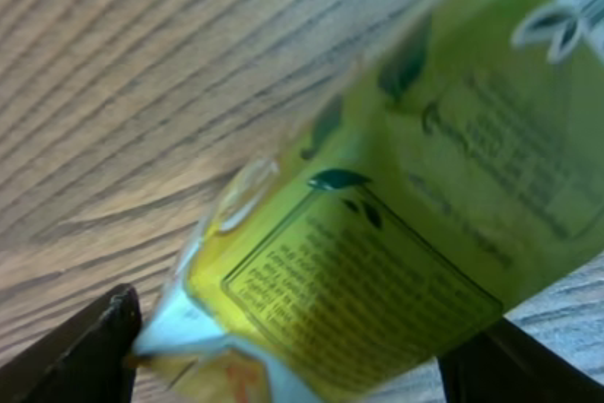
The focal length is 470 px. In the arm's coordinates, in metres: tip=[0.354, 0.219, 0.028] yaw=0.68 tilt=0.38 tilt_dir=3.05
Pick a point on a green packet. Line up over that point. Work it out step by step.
Green packet: at (552, 108)
Spot straight below the gripper: (286, 311)
Error right in the image ≈ 0.040 m
Error up in the image ≈ 0.043 m
Image right, in the arm's axes = (cos(yaw), sin(yaw)) = (cos(0.68), sin(0.68)) = (0.778, 0.629)
Image up, in the arm's axes = (-sin(yaw), cos(yaw)) = (-0.629, 0.778)
Move = error right × image right + error up × image up = 0.040 × (0.778, 0.629) + 0.043 × (-0.629, 0.778) = (0.004, 0.059) m
Target = tip + move = (0.354, 0.219) + (0.004, 0.059) = (0.358, 0.278) m
Distance to move = √(0.004² + 0.059²) = 0.059 m
Lined up already (within 0.02 m)? 0.059 ≥ 0.02, so no
